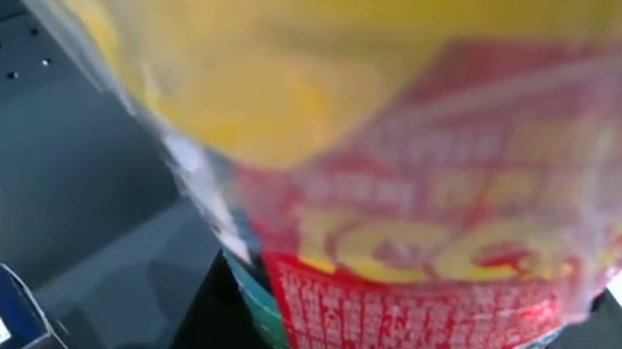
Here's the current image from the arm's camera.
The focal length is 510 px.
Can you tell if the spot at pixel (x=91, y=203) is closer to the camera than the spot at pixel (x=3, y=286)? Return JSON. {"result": false}
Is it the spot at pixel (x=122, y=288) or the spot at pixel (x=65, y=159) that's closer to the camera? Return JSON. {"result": "spot at pixel (x=122, y=288)"}
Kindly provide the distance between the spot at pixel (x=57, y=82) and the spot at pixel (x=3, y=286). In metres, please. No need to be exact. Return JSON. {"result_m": 0.25}
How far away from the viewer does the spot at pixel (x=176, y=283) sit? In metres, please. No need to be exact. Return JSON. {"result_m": 0.28}
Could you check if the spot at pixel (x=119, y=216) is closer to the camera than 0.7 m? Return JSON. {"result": true}
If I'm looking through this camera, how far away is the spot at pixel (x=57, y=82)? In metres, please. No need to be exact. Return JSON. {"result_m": 0.38}
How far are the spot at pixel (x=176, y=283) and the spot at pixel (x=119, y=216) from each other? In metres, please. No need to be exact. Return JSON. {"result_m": 0.06}
